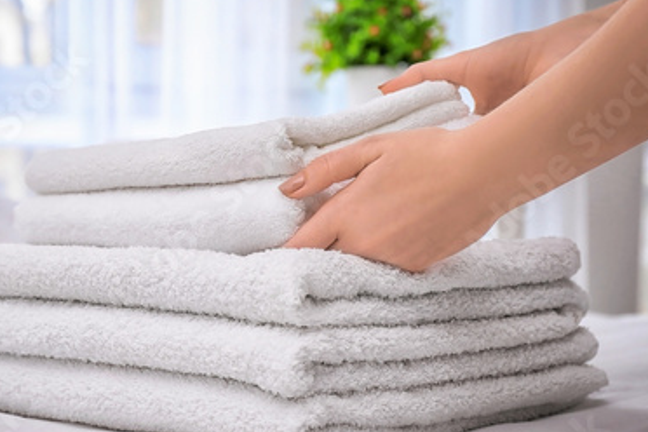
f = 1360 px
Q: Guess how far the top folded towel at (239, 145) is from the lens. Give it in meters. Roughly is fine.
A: approx. 0.84m
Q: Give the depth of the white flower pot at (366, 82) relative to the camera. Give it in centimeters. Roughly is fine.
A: approx. 193cm
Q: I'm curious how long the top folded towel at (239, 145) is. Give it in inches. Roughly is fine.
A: approx. 11in
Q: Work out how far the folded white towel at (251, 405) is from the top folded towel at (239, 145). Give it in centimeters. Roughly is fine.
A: approx. 16cm
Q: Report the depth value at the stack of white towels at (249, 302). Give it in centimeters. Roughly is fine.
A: approx. 79cm
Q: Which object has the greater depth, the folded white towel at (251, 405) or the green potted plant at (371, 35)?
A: the green potted plant
